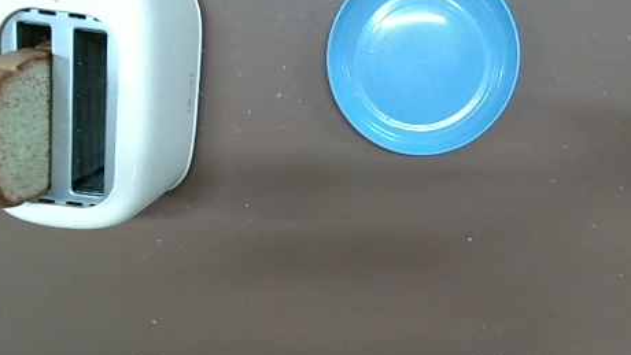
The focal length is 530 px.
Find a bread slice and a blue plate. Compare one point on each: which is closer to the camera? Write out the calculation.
Bread slice: pixel (4, 102), depth ≈ 34.7 cm
Blue plate: pixel (423, 47), depth ≈ 55.7 cm
Compare the depths: 34.7 < 55.7
Answer: bread slice
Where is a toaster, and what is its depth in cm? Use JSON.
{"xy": [118, 17], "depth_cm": 39.3}
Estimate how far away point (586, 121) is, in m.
0.589
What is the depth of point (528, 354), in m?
0.651
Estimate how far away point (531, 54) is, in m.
0.571
